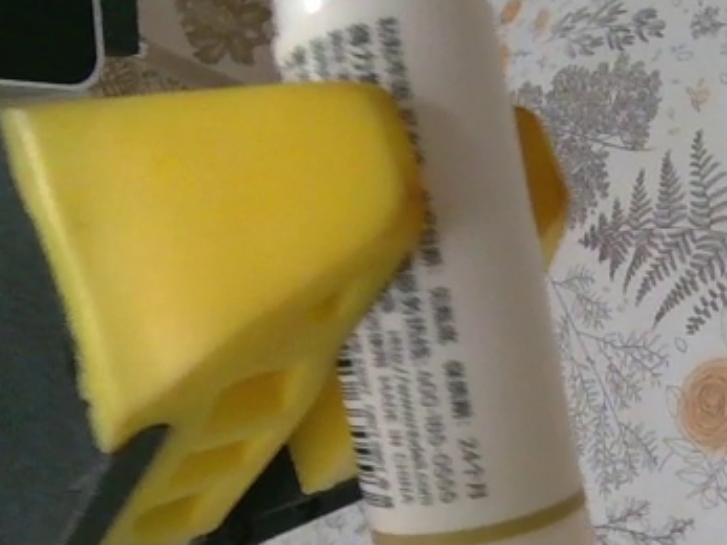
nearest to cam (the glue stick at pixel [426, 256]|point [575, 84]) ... the glue stick at pixel [426, 256]
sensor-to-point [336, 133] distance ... 3.0 inches
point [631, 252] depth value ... 16.3 inches
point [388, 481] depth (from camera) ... 3.3 inches
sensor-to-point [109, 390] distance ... 3.0 inches
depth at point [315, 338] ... 3.2 inches
